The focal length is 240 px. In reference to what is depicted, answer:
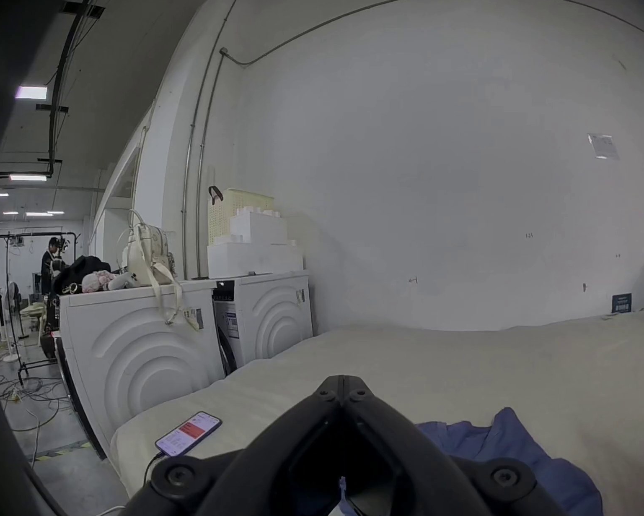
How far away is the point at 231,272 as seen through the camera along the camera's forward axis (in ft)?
3.195

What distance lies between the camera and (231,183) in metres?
1.986

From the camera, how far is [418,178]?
1.196 meters

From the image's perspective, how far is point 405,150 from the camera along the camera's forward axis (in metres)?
1.230

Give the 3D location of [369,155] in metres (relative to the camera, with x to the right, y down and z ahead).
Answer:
(0.278, -0.629, 1.344)

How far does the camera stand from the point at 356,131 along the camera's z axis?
138.8cm

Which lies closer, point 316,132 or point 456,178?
point 456,178

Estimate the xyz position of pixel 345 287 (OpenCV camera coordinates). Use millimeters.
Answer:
(144, 176, 1424)

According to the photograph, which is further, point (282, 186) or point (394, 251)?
point (282, 186)

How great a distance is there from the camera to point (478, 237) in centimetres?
103.1

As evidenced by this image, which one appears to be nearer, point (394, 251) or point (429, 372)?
point (429, 372)

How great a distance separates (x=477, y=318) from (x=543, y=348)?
459 mm

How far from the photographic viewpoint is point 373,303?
4.359ft

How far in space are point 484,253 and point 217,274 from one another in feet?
4.236

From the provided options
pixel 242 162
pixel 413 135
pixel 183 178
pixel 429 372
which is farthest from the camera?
pixel 242 162

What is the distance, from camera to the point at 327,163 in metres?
1.498

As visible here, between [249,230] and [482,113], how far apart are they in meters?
1.421

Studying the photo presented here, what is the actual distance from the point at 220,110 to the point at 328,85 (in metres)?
1.049

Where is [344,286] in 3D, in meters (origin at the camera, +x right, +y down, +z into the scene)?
(0.134, 0.171, 1.431)

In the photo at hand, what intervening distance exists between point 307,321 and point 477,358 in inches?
36.63

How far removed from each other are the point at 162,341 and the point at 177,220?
3.968 feet

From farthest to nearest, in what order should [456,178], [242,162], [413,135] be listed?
[242,162]
[413,135]
[456,178]

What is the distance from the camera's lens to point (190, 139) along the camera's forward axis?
1613 mm
